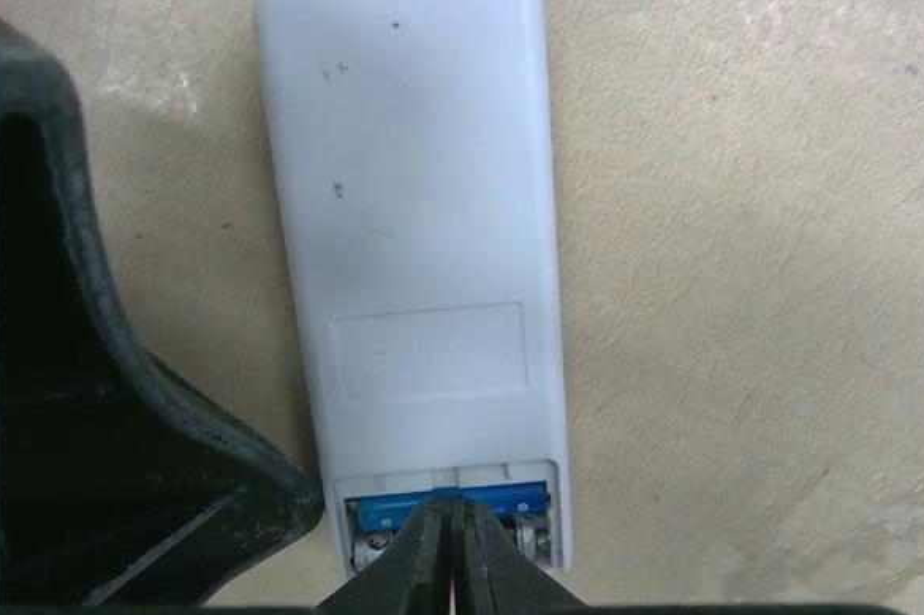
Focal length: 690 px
[request] Should you shift left or right to be lined up with the blue battery?
[A] left
[B] right
[reply] [B]
